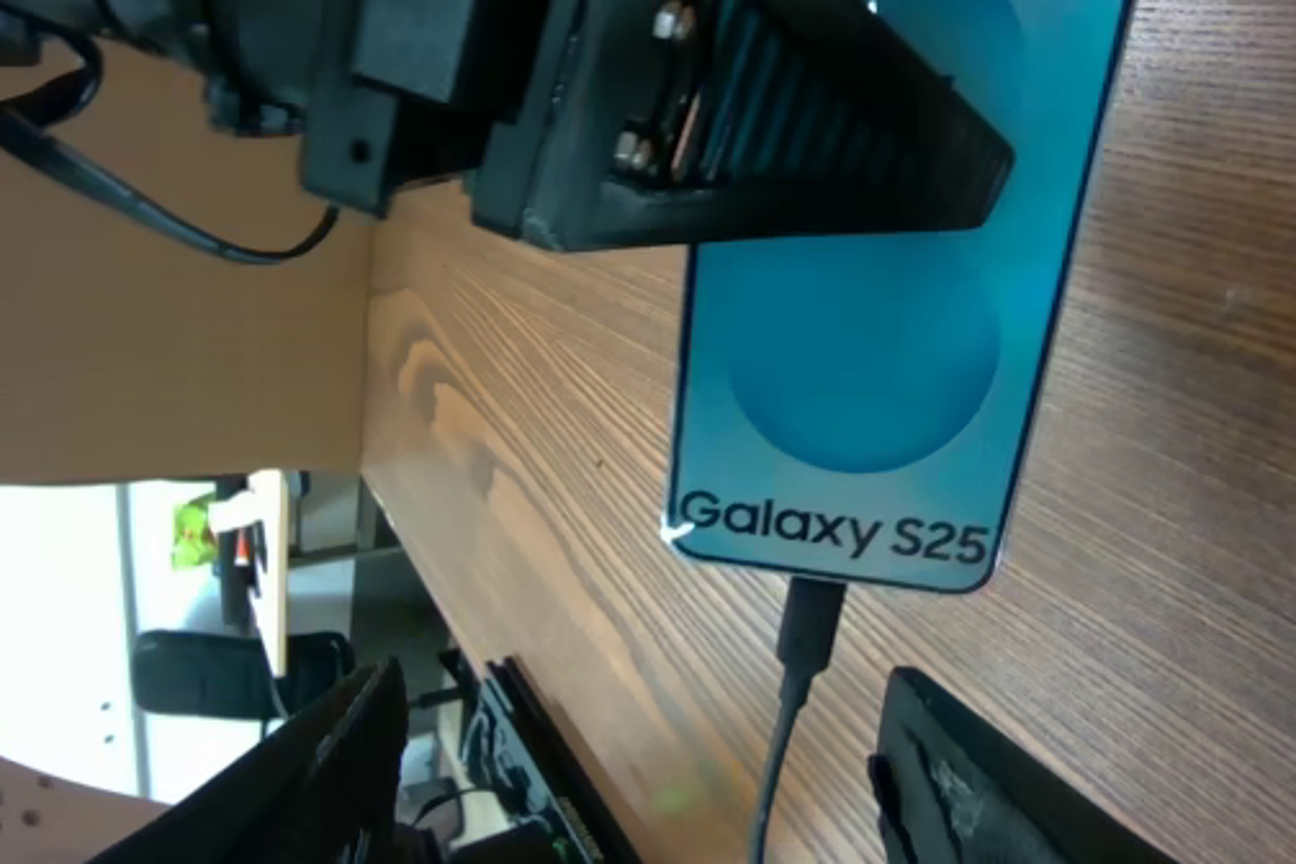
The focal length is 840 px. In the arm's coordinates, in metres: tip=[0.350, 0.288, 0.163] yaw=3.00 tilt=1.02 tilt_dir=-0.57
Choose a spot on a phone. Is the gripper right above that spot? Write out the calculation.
Phone: at (865, 345)
Where the gripper would land: (1262, 523)
Error right in the picture ≈ -0.031 m
Error up in the picture ≈ 0.041 m
Picture right, in the arm's axes = (cos(yaw), sin(yaw)) = (cos(3.00), sin(3.00)) = (-0.990, 0.141)
Picture up, in the arm's axes = (-sin(yaw), cos(yaw)) = (-0.141, -0.990)
Move = error right × picture right + error up × picture up = -0.031 × (-0.990, 0.141) + 0.041 × (-0.141, -0.990) = (0.025, -0.045) m
New position = tip + move = (0.350, 0.288) + (0.025, -0.045) = (0.375, 0.243) m
Distance to move = √(0.025² + (-0.045)²) = 0.051 m
Lined up (within 0.02 m)? 0.051 ≥ 0.02, so no
